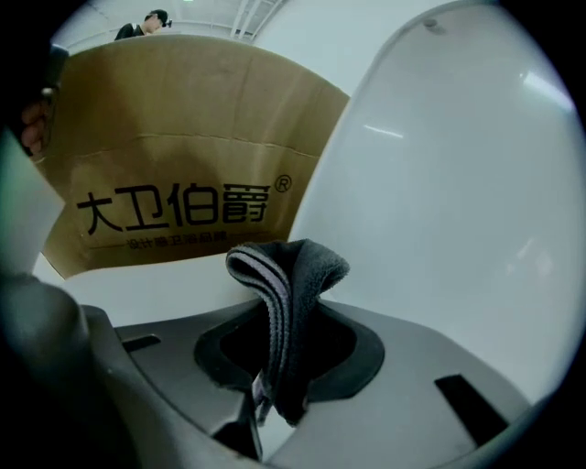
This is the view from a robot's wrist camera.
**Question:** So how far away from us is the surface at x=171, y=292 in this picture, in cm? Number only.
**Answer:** 10.4

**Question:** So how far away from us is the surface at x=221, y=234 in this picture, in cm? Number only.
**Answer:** 24.3

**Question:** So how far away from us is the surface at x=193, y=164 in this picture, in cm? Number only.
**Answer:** 15.4

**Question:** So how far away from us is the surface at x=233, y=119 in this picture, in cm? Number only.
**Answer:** 14.2

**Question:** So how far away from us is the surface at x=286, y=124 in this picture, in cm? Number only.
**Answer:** 17.4

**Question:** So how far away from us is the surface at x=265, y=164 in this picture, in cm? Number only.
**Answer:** 20.5

